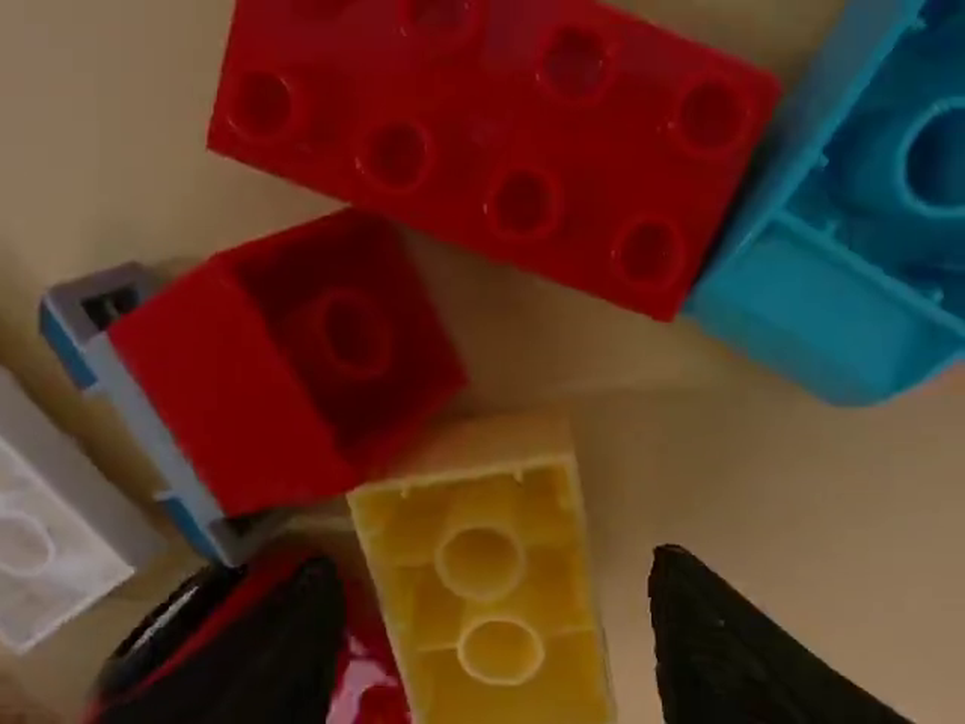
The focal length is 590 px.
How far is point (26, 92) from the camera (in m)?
0.095
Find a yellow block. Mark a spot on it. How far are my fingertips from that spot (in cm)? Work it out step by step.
Where the fingertips would meet: at (498, 581), depth ≈ 9.5 cm
Yellow block: at (486, 579), depth ≈ 8.7 cm
Ahead = object depth − fingertip depth = 8.7 − 9.5 = -0.8 cm
Right of the fingertips ≈ -0.2 cm
Down from the fingertips ≈ -0.3 cm
Distance = √(ahead² + right² + down²) = √((-0.8)² + (-0.2)² + (-0.3)²) = 0.9 cm
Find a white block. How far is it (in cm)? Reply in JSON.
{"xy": [53, 521], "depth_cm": 10.2}
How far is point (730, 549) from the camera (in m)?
0.113
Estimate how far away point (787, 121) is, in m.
0.082
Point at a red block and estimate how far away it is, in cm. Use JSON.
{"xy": [498, 127], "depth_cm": 7.3}
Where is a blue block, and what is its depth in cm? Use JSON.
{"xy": [860, 257], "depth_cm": 7.9}
